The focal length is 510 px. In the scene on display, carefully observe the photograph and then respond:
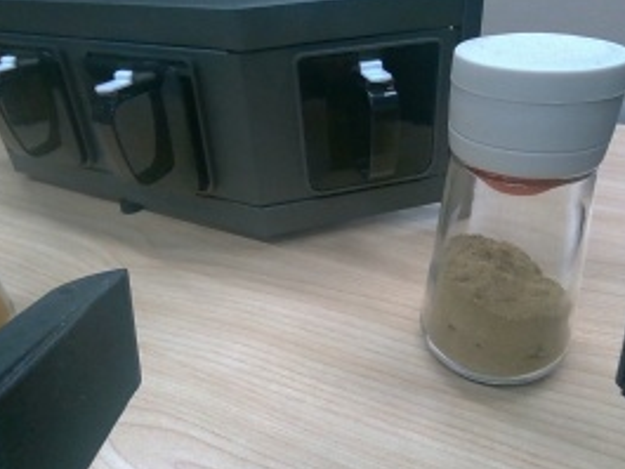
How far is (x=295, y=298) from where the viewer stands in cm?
32.7

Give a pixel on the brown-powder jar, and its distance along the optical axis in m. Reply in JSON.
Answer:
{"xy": [522, 206], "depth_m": 0.212}

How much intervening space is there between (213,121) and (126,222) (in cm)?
13.2

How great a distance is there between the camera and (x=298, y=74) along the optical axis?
1.079 feet

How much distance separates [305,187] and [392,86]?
3.73 inches

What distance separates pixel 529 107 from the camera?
0.628 ft

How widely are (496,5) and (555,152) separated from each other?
1596 mm

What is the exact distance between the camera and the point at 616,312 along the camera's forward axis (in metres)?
0.30

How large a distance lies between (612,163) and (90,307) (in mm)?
515

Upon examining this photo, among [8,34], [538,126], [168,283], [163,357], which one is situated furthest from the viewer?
[8,34]

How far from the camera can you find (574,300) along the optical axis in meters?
0.24

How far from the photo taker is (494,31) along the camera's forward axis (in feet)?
5.29

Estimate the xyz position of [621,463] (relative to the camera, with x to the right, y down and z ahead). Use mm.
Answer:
(133, 99, 211)

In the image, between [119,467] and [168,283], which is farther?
[168,283]

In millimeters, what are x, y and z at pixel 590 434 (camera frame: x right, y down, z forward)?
(127, 91, 225)

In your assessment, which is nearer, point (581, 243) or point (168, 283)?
point (581, 243)

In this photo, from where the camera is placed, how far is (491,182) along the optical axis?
0.697ft

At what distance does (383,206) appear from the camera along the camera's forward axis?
1.298ft
